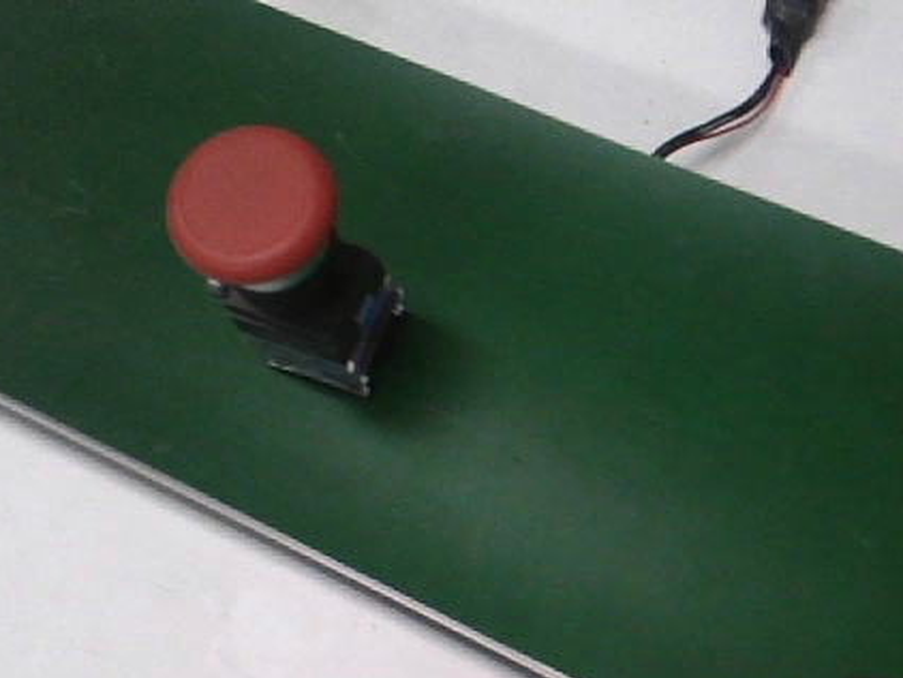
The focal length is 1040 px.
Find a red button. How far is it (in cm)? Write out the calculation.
Pixel: (255, 191)
Opposite edges: (167, 206), (337, 206)
Size in the image = 337 − 167 = 170 px
Actual size ≈ 3.4 cm
Depth = focal length × actual size ÷ size in the image = 1040 × 3.4 ÷ 170 = 20.8 cm
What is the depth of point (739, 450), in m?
0.281
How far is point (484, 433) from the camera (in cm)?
28.8
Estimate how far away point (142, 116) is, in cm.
31.9
